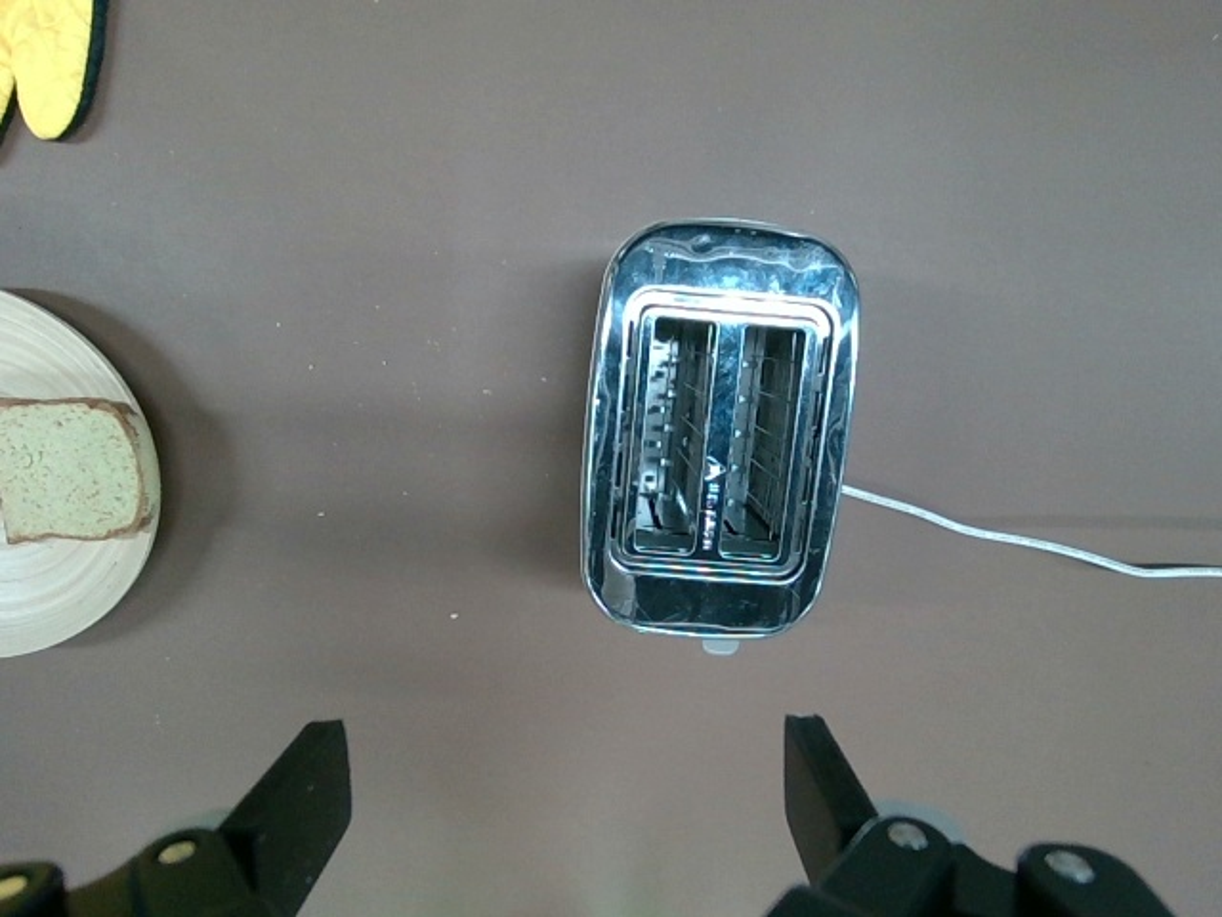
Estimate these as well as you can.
Query: i wonder if the toaster is wider than 40 cm
(Y/N)
Result: N
Query: Please tell me how long the toaster is. Use cm. No need to be exact.
Result: About 25 cm
Query: depth from camera for the toaster
Use cm. No need to be exact.
Result: About 43 cm
